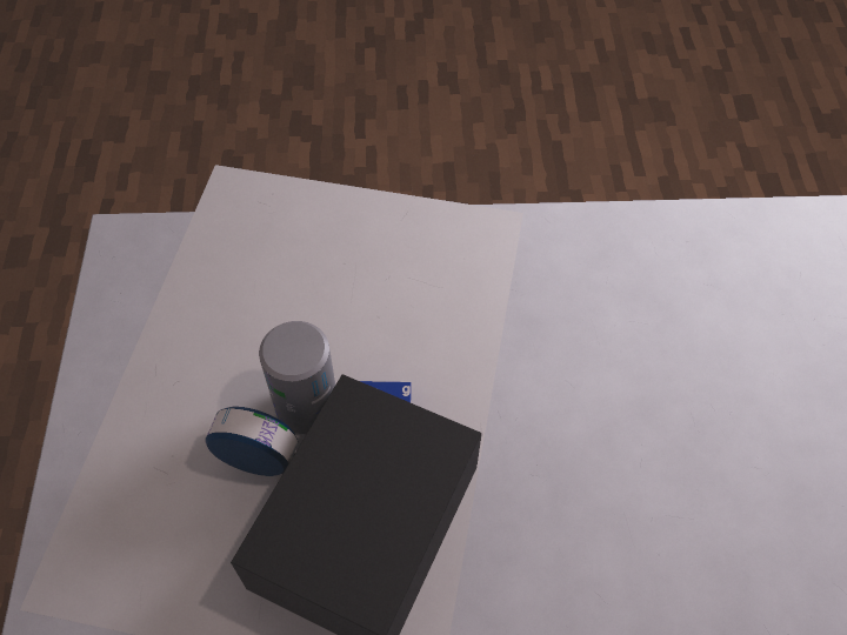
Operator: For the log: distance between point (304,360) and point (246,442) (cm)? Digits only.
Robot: 9
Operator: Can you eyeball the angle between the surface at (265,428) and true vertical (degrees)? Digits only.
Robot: 63
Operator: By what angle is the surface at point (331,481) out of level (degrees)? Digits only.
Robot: 0
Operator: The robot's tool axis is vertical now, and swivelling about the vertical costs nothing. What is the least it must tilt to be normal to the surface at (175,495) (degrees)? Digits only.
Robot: 0
